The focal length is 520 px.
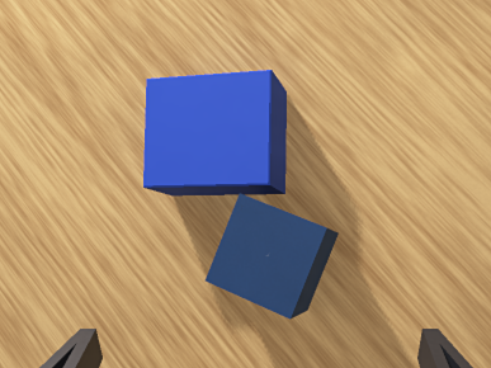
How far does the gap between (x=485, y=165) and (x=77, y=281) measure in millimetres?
152

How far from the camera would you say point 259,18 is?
194mm

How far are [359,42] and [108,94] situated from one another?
9.7 cm

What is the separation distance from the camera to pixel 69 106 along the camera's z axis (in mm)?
213

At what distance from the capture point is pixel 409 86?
175 millimetres

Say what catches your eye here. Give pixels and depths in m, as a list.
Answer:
- block [270, 257]: 0.151 m

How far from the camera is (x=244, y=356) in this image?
178 millimetres

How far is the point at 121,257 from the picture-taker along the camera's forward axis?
0.646ft

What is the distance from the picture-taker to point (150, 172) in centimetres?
17.3

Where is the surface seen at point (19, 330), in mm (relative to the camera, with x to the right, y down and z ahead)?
(-88, 57, 205)

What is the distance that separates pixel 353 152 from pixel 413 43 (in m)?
0.041

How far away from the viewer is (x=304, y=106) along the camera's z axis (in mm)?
185

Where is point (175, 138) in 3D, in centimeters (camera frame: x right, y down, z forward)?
(-2.2, -1.4, 17.2)

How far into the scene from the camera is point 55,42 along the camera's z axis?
0.219m
